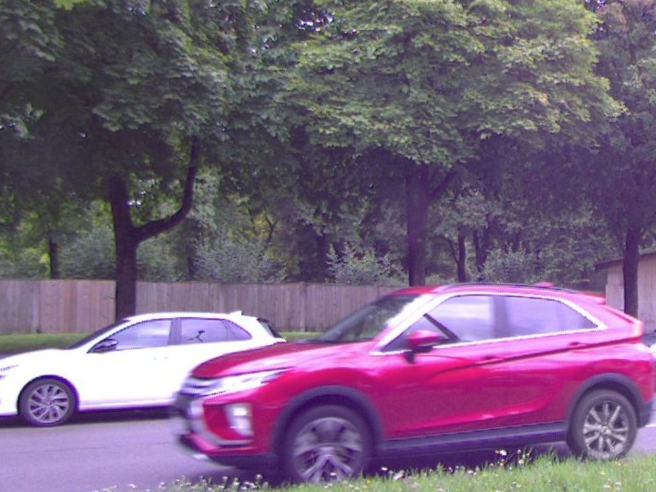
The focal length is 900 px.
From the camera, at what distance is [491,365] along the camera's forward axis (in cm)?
753

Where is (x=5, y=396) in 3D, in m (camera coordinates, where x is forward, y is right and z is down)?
(12.65, -4.04, 1.89)

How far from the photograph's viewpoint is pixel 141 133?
20.8m

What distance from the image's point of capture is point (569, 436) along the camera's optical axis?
9127mm

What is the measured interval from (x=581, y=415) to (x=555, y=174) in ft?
66.9

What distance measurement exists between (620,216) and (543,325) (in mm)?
21120

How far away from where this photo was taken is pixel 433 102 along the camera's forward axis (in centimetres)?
1603

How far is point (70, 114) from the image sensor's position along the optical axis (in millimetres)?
17977

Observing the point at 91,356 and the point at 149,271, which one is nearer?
the point at 91,356

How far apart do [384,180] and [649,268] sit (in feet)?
53.9

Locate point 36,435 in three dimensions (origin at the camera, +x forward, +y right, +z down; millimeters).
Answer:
(10892, -3170, 2051)

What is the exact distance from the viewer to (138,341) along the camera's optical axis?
520 inches

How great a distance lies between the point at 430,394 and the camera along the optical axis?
7.37 metres

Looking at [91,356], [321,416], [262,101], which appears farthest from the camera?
[262,101]

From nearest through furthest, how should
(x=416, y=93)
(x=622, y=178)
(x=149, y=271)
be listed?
1. (x=416, y=93)
2. (x=622, y=178)
3. (x=149, y=271)

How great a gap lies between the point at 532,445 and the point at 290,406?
2.66m

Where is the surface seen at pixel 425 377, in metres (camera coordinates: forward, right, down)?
(7.35, 0.81, 1.04)

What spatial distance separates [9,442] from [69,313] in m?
23.8

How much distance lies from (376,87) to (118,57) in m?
4.83

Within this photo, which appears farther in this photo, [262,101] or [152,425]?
[262,101]

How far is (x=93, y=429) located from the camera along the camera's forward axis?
36.6 feet

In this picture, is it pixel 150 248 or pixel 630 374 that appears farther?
pixel 150 248

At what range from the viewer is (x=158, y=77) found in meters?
13.6
